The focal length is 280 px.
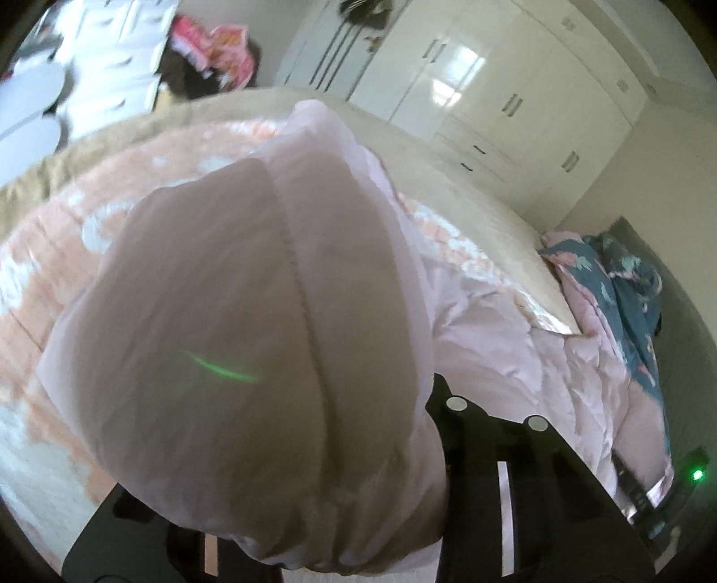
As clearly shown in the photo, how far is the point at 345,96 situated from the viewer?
7.708ft

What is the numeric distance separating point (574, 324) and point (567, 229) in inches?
78.64

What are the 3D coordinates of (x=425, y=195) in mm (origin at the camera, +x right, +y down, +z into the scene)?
(178, -240, 692)

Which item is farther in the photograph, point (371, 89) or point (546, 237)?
point (371, 89)

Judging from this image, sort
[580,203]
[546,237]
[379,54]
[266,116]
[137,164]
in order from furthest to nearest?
1. [580,203]
2. [379,54]
3. [546,237]
4. [266,116]
5. [137,164]

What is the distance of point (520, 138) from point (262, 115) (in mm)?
2289

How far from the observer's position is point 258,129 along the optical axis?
1.410 ft

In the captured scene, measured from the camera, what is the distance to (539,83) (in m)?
1.481

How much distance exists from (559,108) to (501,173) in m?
0.918

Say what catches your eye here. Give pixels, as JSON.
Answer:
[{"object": "pale pink padded garment", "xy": [251, 341]}, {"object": "teal bedding", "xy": [628, 287]}]

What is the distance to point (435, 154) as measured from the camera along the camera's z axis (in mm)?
1323

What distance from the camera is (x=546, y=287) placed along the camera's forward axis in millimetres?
820

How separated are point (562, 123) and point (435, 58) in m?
1.263

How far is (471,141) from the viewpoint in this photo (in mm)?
2008

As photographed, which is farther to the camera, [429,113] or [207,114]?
[429,113]

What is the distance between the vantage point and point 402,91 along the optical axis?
186.1cm

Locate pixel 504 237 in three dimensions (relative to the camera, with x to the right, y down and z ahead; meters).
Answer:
(0.525, -0.172, 0.883)

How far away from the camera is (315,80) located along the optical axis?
7.582ft
